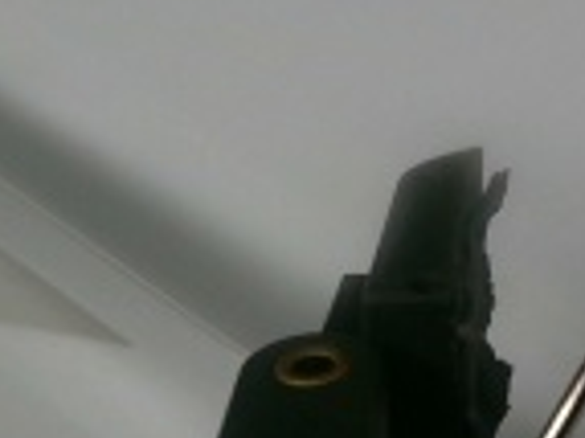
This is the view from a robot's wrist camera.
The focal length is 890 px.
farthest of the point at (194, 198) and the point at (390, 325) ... the point at (194, 198)
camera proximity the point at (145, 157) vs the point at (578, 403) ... the point at (578, 403)
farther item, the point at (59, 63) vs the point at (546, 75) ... the point at (59, 63)
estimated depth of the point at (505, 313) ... 22.0 centimeters
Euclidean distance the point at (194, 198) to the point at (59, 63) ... 8.9 centimeters
